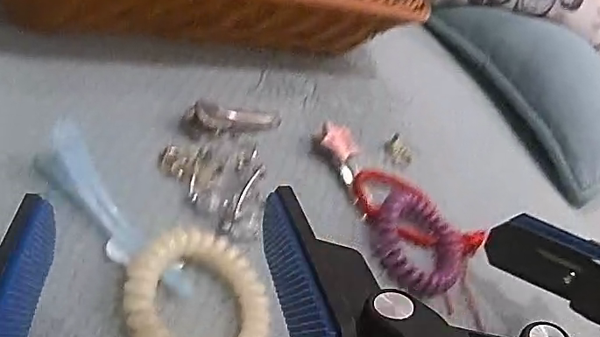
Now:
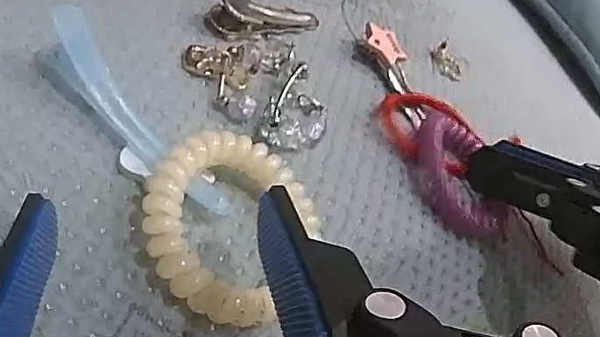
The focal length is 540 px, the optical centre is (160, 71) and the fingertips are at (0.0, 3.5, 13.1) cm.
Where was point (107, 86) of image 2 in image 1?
[95, 185]
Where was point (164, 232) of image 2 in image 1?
[141, 309]
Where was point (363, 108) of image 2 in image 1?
[316, 202]
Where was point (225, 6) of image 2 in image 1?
[197, 112]
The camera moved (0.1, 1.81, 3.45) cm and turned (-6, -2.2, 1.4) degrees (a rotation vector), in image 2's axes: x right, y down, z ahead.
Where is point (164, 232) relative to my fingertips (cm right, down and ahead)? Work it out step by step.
Same point in image 1: (141, 309)
Lens distortion: too large to triangulate
Depth by eye ~ 13.1 cm
Right of the camera ~ 0.1 cm
Down from the camera ~ 4.1 cm
From the fingertips = (right, down, depth) - fingertips = (0.1, 4.1, 13.1) - (0.0, 3.5, 13.1) = (0.1, 0.6, 0.0) cm
Between the fingers? yes
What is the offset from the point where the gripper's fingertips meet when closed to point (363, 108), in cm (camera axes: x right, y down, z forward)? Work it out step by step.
Same point in image 1: (316, 202)
Lens distortion: too large to triangulate
Depth by eye ~ 20.5 cm
Right of the camera ~ 8.1 cm
Down from the camera ~ 1.5 cm
From the fingertips = (right, down, depth) - fingertips = (8.1, 1.5, 20.5) - (0.0, 3.5, 13.1) = (8.1, -2.0, 7.4) cm
Between the fingers? no
